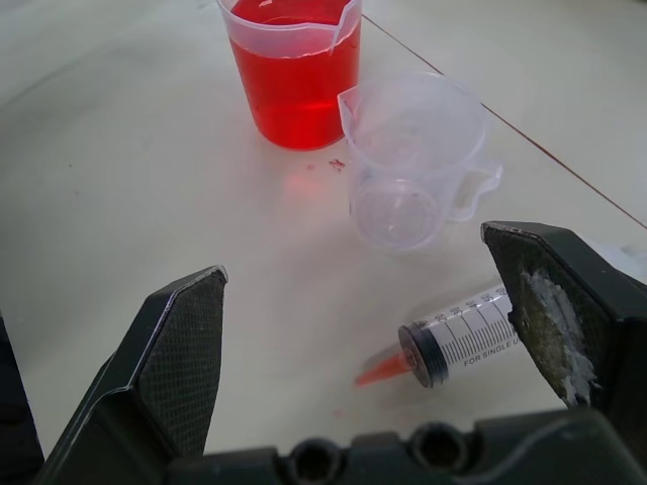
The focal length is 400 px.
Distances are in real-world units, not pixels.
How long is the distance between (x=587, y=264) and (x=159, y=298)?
7.7 centimetres

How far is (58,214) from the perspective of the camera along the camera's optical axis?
10.85 inches

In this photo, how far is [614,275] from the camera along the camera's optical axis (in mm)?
64

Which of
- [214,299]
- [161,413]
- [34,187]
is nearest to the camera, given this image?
[161,413]

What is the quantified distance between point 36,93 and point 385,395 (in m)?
0.367

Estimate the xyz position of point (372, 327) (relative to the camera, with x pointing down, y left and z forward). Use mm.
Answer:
(50, -32, 232)

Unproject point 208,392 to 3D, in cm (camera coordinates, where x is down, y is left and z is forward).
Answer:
(3.1, 2.2, 8.0)

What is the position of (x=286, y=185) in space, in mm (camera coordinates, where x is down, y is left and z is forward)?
(-40, 22, 283)

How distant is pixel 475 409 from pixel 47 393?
0.236m

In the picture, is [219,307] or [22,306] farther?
[22,306]

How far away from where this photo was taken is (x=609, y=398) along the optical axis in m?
0.060

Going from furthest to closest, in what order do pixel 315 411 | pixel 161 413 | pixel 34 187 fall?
1. pixel 34 187
2. pixel 315 411
3. pixel 161 413

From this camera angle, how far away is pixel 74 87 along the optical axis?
339 millimetres

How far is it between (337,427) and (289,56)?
20.8 centimetres

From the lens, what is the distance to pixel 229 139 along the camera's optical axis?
0.304 meters

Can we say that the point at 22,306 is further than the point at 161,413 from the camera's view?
Yes

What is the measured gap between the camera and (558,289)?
0.069 meters

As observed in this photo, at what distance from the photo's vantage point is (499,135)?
305 millimetres

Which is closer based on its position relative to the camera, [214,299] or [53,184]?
[214,299]

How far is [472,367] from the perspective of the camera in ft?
0.709

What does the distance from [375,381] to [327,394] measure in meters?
0.027

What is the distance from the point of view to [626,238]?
0.867 ft

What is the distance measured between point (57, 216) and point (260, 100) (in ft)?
0.535
